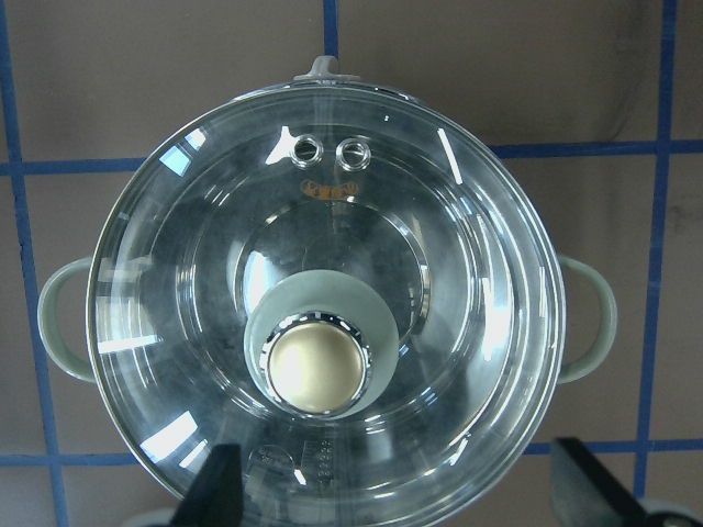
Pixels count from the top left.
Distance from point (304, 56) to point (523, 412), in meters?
~0.277 meters
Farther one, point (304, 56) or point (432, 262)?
point (304, 56)
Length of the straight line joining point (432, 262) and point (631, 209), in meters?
~0.192 meters
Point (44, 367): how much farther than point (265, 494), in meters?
~0.130 meters
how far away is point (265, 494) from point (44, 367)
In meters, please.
~0.243 meters
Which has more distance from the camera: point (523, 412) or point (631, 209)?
point (631, 209)
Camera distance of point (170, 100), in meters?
~0.372 meters
